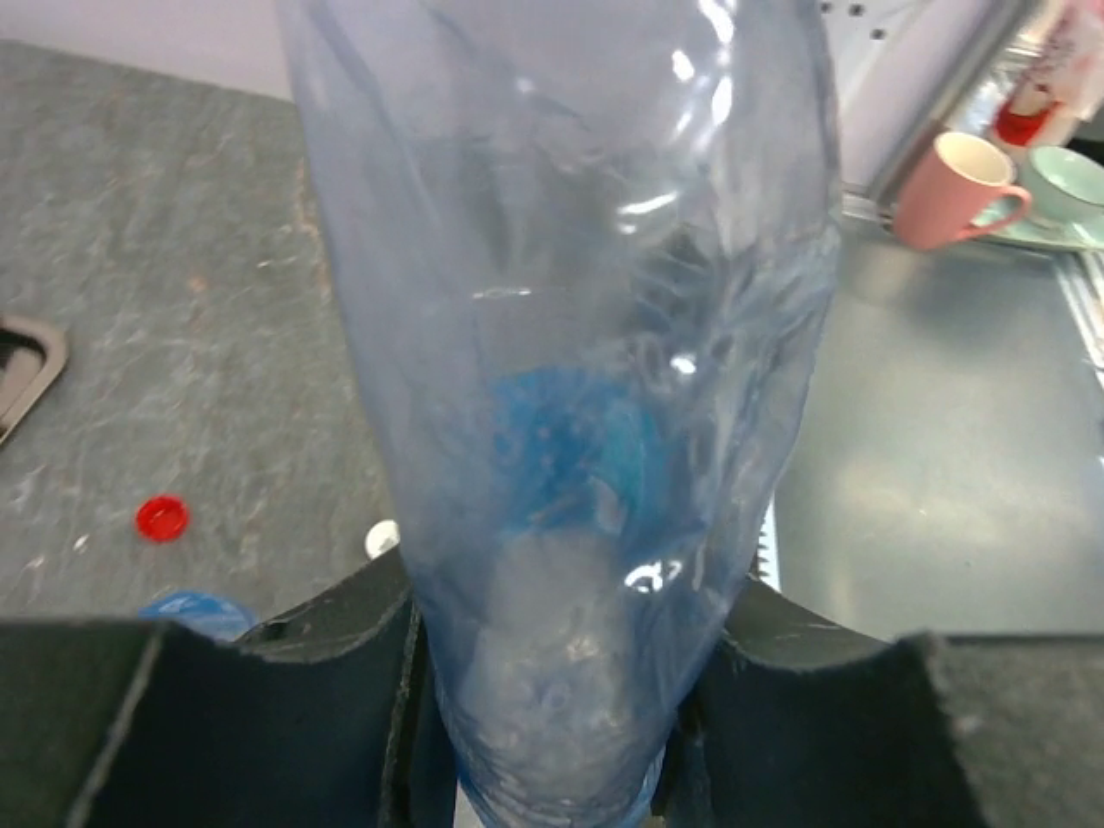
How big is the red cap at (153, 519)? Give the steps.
Actual size ≈ 3.3 cm
Opposite edges: (135, 519), (187, 519)
Size in pixels = 187 − 135 = 52 px
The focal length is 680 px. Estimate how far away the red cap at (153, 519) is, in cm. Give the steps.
Depth = focal length × actual size / size in pixels = 680 × 3.3 / 52 = 43.2 cm
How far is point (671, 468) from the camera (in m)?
0.074
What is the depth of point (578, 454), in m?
0.073
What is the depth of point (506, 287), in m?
0.072
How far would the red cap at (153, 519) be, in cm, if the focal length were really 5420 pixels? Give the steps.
Depth = focal length × actual size / size in pixels = 5420 × 3.3 / 52 = 344.0 cm
